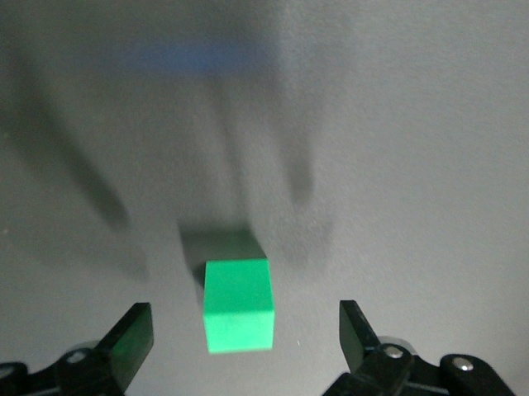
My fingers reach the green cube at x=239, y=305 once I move 0 centimetres left, 1 centimetre up and 0 centimetres back.
